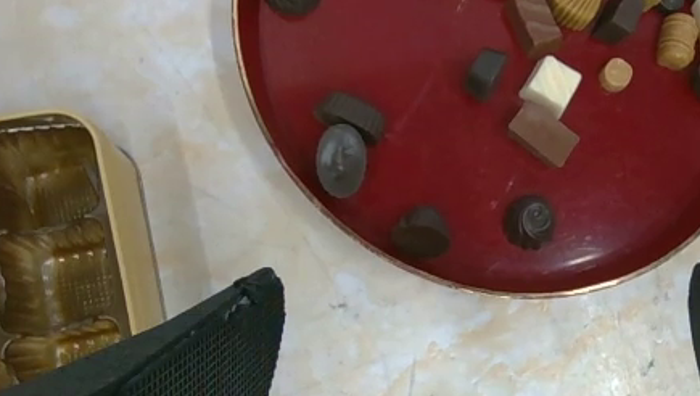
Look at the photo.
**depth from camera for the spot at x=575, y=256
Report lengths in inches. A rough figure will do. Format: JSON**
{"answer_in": 14}

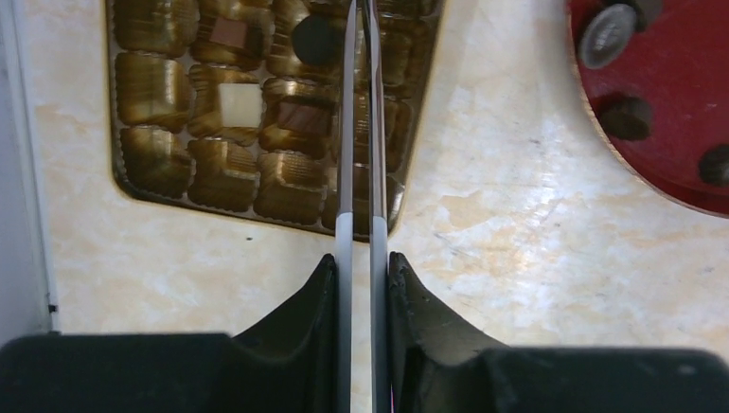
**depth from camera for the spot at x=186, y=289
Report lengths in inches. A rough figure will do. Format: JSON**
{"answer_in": 13}

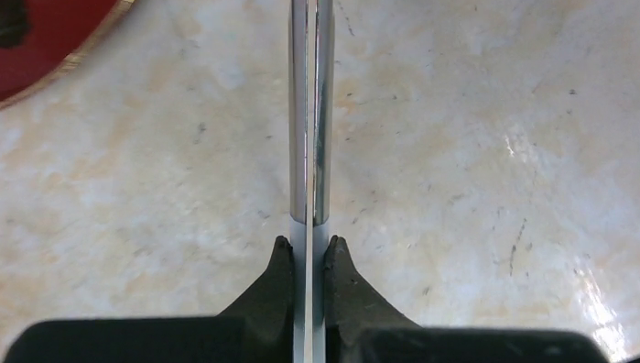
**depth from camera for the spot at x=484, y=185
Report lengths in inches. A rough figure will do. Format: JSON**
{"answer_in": 8}

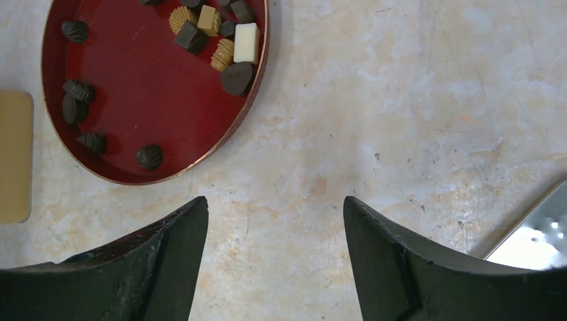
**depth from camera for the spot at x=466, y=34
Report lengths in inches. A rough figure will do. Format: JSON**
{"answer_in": 9}

